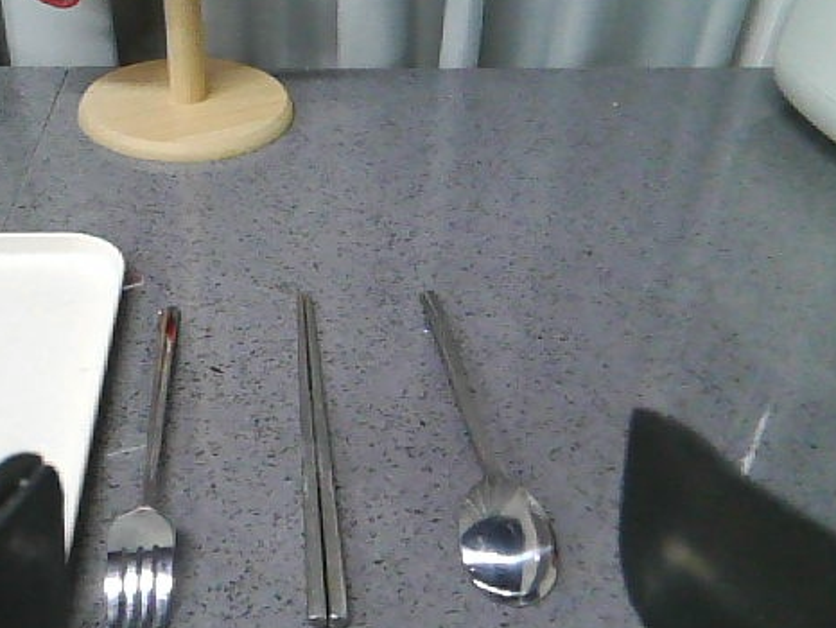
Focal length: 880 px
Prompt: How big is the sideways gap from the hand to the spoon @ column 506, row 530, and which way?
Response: Relative to the jaws, the side-to-side position of the spoon @ column 506, row 530 is 6 centimeters right.

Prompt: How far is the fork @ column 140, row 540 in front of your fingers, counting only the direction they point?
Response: Depth-wise, along the approach, the fork @ column 140, row 540 lies in front of the fingers by 17 centimeters.

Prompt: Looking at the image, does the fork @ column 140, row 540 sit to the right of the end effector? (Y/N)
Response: N

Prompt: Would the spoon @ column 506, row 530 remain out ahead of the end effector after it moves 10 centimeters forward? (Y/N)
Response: Y

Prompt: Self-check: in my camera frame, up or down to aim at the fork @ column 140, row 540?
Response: In the camera picture, the vertical way to aim at the fork @ column 140, row 540 is down.

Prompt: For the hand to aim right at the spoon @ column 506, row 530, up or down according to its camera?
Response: Seen from the hand camera, aiming at the spoon @ column 506, row 530 calls for a shift down.

